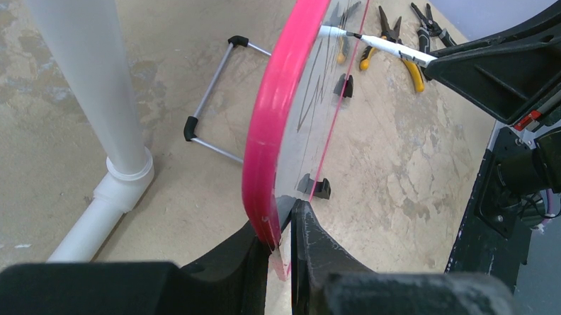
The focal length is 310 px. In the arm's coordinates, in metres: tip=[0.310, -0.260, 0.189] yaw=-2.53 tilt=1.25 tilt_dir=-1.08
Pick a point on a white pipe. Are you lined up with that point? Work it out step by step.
White pipe: at (73, 9)
Going straight down, the gripper lands at: (230, 244)
Error right in the picture ≈ -0.089 m
Error up in the picture ≈ 0.046 m
Picture right, in the arm's axes = (cos(yaw), sin(yaw)) = (cos(-2.53), sin(-2.53)) = (-0.819, -0.574)
Picture up, in the arm's axes = (-sin(yaw), cos(yaw)) = (0.574, -0.819)
Move = error right × picture right + error up × picture up = -0.089 × (-0.819, -0.574) + 0.046 × (0.574, -0.819) = (0.099, 0.013) m
Target = tip + move = (0.310, -0.260) + (0.099, 0.013) = (0.409, -0.247) m
Distance to move = √(0.099² + 0.013²) = 0.100 m
Lined up (within 0.02 m)? 0.100 ≥ 0.02, so no
